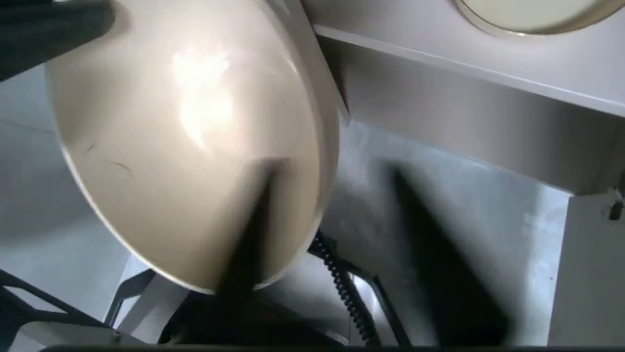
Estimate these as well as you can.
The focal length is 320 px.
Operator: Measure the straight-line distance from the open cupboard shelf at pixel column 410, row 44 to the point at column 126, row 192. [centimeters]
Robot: About 28.7 cm.
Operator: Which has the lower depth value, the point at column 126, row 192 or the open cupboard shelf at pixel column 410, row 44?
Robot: That's the point at column 126, row 192.
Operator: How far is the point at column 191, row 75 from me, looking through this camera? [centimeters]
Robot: 14.2 cm from the camera.
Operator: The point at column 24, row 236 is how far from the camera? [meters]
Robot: Estimated at 0.508 m.
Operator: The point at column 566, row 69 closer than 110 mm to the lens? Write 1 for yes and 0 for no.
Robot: 0
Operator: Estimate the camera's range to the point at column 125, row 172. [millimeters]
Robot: About 143 mm.
